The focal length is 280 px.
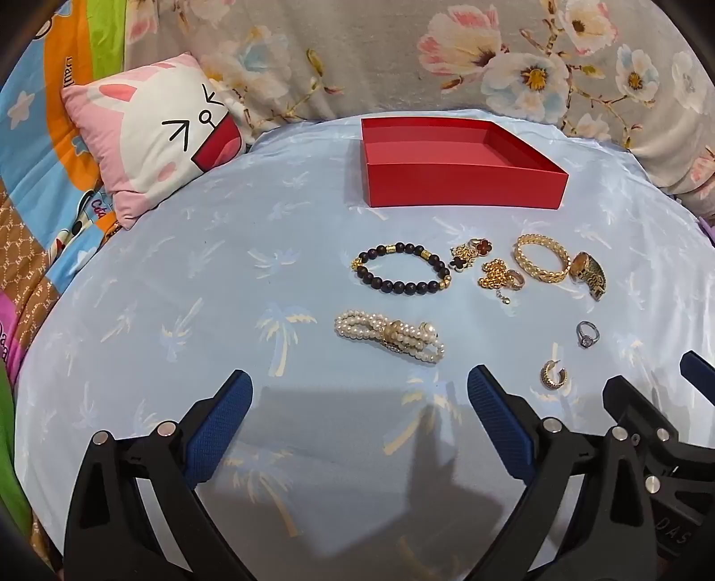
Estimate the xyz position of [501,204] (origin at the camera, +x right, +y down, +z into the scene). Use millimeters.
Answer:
(162, -96, 270)

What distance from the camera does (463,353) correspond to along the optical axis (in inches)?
6.01

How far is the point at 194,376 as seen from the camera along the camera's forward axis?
15.2cm

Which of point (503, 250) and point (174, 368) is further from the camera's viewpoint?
point (503, 250)

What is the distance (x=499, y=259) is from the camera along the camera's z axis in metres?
0.203

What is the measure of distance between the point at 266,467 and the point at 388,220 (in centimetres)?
22.8

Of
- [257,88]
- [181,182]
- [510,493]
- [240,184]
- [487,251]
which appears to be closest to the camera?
[510,493]

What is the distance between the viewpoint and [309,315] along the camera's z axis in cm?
18.3

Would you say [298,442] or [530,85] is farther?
[530,85]

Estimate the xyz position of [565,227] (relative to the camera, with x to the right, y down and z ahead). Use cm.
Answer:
(23.4, -7.1, 23.9)

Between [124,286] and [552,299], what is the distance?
414 millimetres

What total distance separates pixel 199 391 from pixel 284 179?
0.309m

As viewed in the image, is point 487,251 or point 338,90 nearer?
point 487,251

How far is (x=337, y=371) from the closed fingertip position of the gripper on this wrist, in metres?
0.027

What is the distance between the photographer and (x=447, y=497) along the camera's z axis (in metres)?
0.097

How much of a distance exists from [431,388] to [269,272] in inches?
5.98

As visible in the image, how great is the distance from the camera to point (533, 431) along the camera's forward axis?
0.063 meters

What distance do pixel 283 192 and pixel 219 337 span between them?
22.1 centimetres

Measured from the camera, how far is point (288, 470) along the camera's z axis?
11.3cm

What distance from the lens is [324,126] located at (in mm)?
494

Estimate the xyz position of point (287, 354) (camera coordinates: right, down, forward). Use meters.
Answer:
(-0.043, 0.039, 0.162)

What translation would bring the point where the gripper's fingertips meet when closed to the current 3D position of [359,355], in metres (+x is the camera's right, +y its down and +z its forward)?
(0.001, 0.004, 0.028)

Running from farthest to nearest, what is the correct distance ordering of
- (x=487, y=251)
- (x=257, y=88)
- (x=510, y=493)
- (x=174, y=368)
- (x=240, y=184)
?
(x=257, y=88) > (x=240, y=184) > (x=487, y=251) > (x=174, y=368) > (x=510, y=493)

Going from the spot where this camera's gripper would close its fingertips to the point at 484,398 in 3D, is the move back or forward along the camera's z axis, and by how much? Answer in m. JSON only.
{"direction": "back", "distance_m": 0.037}

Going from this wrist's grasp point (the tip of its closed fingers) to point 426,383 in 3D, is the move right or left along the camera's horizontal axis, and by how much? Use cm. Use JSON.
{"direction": "right", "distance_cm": 3.8}

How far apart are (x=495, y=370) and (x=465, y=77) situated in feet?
1.931

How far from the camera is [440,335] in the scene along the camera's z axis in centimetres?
16.3
